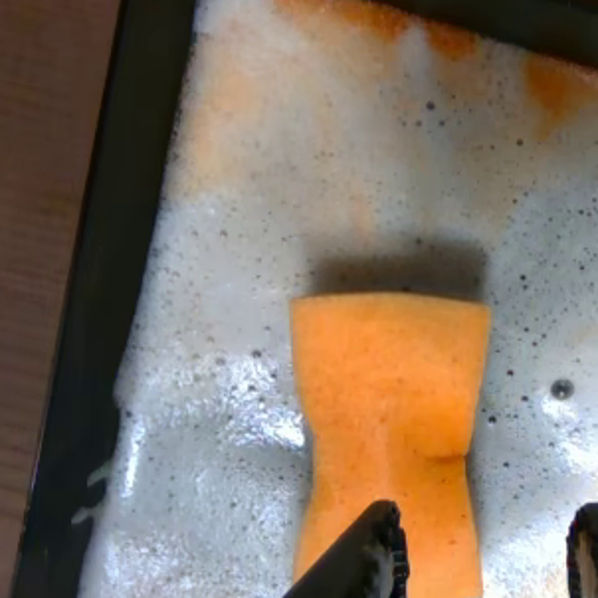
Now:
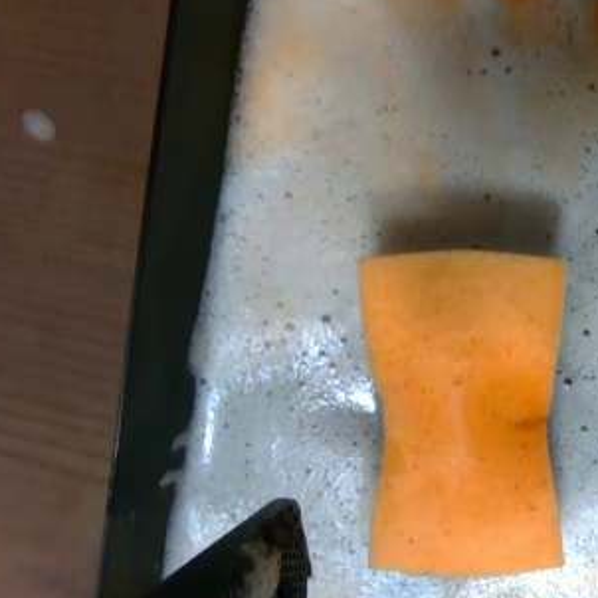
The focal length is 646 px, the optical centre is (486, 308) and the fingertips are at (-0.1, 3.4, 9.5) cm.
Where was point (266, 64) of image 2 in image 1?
[205, 105]
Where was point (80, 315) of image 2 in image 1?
[0, 344]
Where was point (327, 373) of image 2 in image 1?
[256, 407]
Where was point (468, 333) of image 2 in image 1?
[395, 372]
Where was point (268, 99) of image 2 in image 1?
[206, 140]
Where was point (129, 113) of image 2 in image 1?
[64, 145]
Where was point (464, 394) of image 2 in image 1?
[389, 431]
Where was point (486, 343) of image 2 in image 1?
[411, 382]
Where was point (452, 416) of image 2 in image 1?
[377, 452]
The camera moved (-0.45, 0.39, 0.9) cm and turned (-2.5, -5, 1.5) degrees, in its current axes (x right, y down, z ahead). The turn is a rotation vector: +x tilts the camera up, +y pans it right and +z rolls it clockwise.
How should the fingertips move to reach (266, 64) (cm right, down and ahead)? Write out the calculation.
Same point in image 1: (205, 105)
Lens distortion: small
With the camera's turn undone = (205, 105) rotated by (2.5, 5, -1.5) degrees = (261, 88)
Disparity in y = 88 - 64 = 24 px
Pixels from centre = 88 - 308 = -220 px
Depth = (focal length * move down - pixels from centre * move ahead) / disparity = (646 * 0.39 - (-220) * 0.9) / 24 = (251.94 - (-198)) / 24 = 449.94 / 24 = 18.7 cm
Right of the camera = (x - centre x) * depth / focal length = (266 - 486) * 18.7 / 646 = -6.4 cm
Down from the camera = (y - centre y) * depth / focal length = (64 - 308) * 18.7 / 646 = -7.1 cm
From the fingertips = (right, down, depth) - fingertips = (-6.4, -7.1, 18.7) - (-0.1, 3.4, 9.5) = (-6.3, -10.5, 9.2) cm
Would closing now pinch that exact spot? no
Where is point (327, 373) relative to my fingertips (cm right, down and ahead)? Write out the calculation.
Same point in image 1: (256, 407)
Lens distortion: small
With the camera's turn undone = (256, 407) rotated by (2.5, 5, -1.5) degrees = (321, 381)
Disparity in y = 381 - 373 = 8 px, too small to triangulate
Depth: about 19.9 cm
Right of the camera = (x - centre x) * depth / focal length = (327 - 486) * 19.9 / 646 = -4.9 cm
Down from the camera = (y - centre y) * depth / focal length = (373 - 308) * 19.9 / 646 = 2.0 cm
From the fingertips = (right, down, depth) - fingertips = (-4.9, 2.0, 19.9) - (-0.1, 3.4, 9.5) = (-4.8, -1.4, 10.4) cm
Would closing now pinch that exact spot? no
